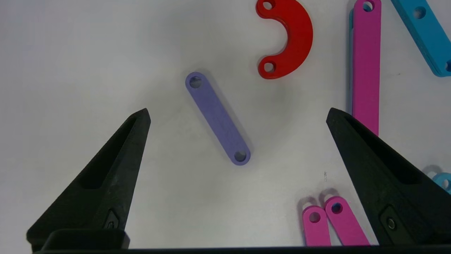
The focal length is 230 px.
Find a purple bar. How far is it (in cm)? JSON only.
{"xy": [217, 118], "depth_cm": 18.8}
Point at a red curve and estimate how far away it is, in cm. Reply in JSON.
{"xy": [289, 39], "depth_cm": 18.8}
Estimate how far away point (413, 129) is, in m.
0.192
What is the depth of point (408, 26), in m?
0.186
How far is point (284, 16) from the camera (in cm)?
18.3
